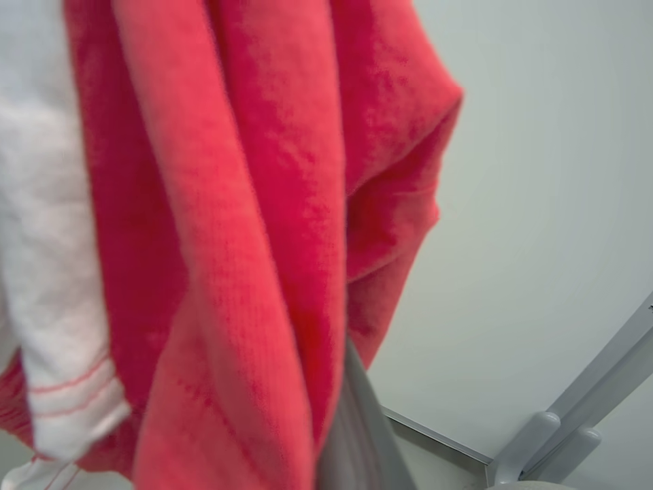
Work out how far the surface at (625,21) is from the camera's viewpoint.
1. 735 millimetres
2. 216 millimetres
3. 1353 millimetres
4. 399 millimetres
4

At what distance from the camera does the surface at (500,335) appear?
1. 579 millimetres
2. 1193 millimetres
3. 281 millimetres
1

Is the camera more than 860 millimetres away from the surface at (558,100)?
1. Yes
2. No
2

The surface at (534,191) — depth?
1. 494 millimetres
2. 293 millimetres
1

Who's closer to the camera, the surface at (421,310) or the surface at (502,182)?
1. the surface at (502,182)
2. the surface at (421,310)
1

